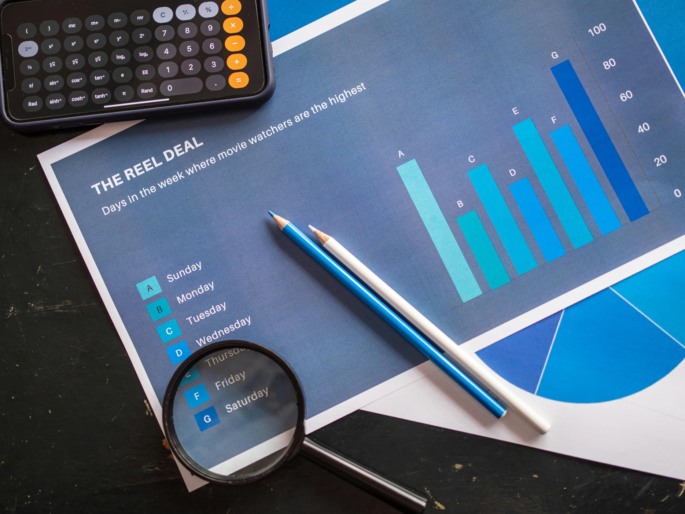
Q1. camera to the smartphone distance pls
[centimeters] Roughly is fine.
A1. It's about 32 cm away.

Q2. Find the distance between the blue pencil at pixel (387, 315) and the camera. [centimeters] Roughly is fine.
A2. The depth is 32 cm.

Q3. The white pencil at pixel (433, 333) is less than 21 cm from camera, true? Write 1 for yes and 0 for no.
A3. 0

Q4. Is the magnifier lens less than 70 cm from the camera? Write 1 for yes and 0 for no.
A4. 1

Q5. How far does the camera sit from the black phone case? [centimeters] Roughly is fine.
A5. 32 cm.

